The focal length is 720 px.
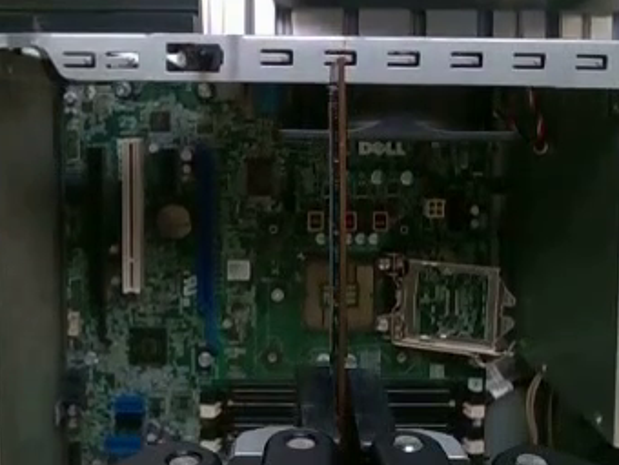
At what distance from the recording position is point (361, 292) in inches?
16.32

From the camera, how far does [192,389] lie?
422 mm

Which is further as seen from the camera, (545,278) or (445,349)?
(445,349)

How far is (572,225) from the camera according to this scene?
0.320m

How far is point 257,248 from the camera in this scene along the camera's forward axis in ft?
1.349

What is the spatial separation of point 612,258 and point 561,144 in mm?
68

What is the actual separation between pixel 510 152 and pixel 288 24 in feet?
0.475

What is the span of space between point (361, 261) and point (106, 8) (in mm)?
207

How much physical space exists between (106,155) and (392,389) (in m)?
0.210

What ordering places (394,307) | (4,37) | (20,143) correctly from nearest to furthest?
1. (4,37)
2. (20,143)
3. (394,307)

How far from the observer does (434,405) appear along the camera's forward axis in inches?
16.72

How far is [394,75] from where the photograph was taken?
0.809 ft

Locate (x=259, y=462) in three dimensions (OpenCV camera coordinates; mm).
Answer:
(-8, 37, 119)

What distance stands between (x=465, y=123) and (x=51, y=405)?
0.274 m

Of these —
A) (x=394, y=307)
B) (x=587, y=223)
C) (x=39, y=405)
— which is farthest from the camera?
(x=394, y=307)

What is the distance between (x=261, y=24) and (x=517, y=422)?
0.279m

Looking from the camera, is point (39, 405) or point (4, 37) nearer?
point (4, 37)

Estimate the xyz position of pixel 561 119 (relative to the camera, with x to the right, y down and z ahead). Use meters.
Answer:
(0.115, -0.052, 0.327)

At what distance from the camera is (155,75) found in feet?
0.798

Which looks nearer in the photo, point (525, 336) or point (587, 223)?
point (587, 223)

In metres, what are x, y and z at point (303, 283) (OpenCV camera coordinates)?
(-0.004, 0.028, 0.414)

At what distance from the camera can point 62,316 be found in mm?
410

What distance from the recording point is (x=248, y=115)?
400 millimetres
